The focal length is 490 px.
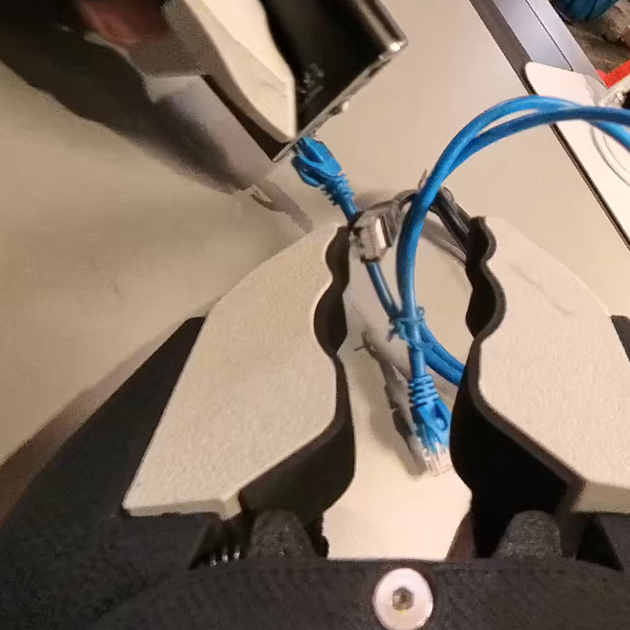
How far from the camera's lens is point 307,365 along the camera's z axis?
8.6 cm

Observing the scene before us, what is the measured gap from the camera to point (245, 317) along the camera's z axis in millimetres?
98

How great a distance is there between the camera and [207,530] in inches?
2.66

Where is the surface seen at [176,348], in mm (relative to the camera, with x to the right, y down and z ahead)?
(-23, 5, 94)

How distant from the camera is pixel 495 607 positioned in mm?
50

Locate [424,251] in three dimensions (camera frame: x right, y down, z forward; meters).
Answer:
(0.061, -0.035, 0.257)

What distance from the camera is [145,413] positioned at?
0.083 meters

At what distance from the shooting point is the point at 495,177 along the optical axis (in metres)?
0.317

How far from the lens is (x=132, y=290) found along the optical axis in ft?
0.621

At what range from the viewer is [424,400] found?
0.192 m

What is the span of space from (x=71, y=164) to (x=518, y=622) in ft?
0.674

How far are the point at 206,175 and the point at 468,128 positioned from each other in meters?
0.118

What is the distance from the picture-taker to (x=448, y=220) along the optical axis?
0.797 ft

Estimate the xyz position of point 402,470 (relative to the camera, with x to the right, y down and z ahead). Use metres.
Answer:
(0.037, 0.060, 0.201)
